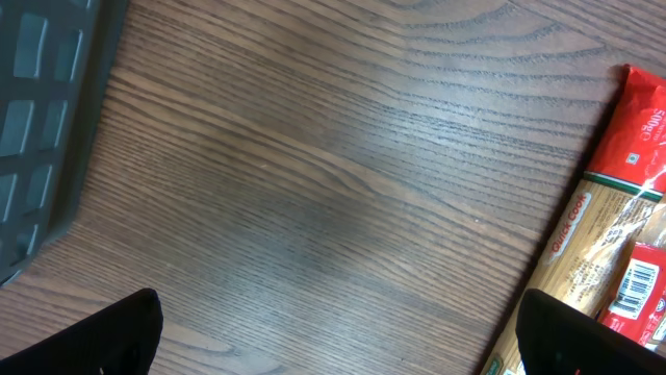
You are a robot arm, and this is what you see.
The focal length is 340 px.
[request] How far from the camera would you say the surface at 391,221 is?
[reply] Approximately 8.9 inches
[request] How far from the camera would you say the surface at 213,250 is?
[reply] Approximately 9.3 inches
[request] How far from the camera would you say the surface at 31,148 is?
[reply] Approximately 6.9 inches
[request] How far from the camera would you say the surface at 411,342 is?
[reply] Approximately 9.6 inches
